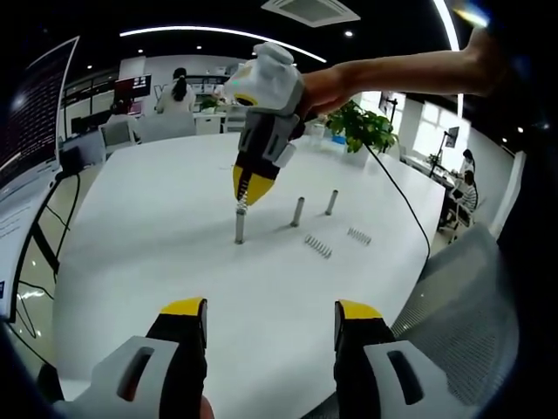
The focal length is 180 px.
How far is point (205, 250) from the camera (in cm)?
26.8
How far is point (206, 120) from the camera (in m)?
2.470
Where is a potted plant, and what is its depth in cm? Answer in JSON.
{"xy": [369, 128], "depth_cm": 72.0}
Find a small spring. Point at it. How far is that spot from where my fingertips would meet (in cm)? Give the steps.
Where the fingertips would meet: pixel (279, 304), depth: about 11.6 cm
Small spring: pixel (310, 240), depth: about 32.4 cm
Forward = object depth - fingertip depth = 32.4 - 11.6 = 20.8 cm
Right of the fingertips: about 6.1 cm
Down from the fingertips: about -1.8 cm
Straight-line distance = sqrt(forward^2 + right^2 + down^2) = sqrt(20.8^2 + 6.1^2 + (-1.8)^2) = 21.8 cm
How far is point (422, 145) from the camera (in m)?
3.708
